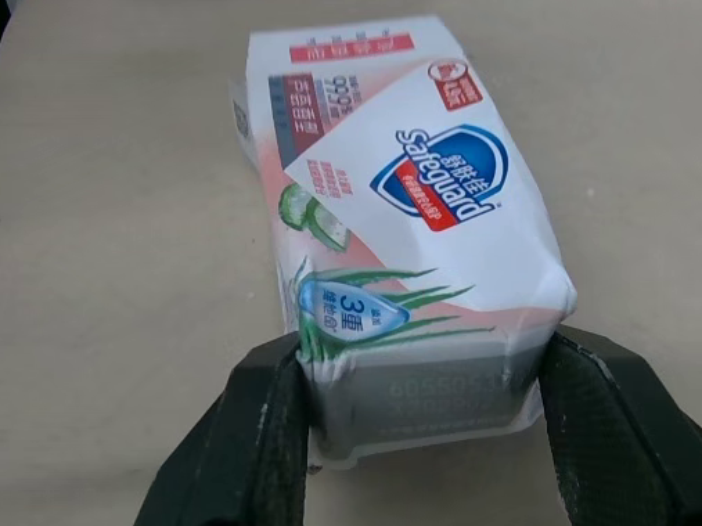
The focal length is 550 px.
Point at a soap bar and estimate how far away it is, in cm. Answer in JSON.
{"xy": [425, 285], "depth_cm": 9.3}
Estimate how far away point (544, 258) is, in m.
0.097
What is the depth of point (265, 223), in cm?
15.6
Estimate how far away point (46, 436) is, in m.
0.125
